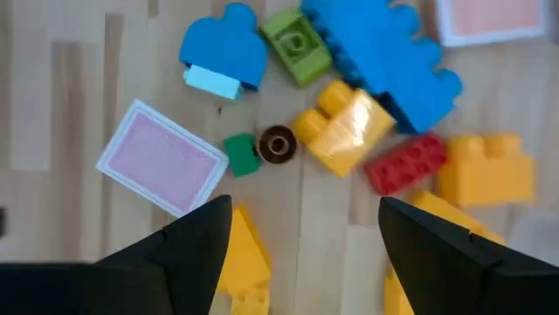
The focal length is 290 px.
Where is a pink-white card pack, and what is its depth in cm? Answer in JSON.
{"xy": [155, 158], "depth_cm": 23.2}
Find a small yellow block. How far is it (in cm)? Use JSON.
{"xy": [247, 265], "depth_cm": 22.7}
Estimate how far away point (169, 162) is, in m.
0.23
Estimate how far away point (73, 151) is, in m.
0.24
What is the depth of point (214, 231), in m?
0.09
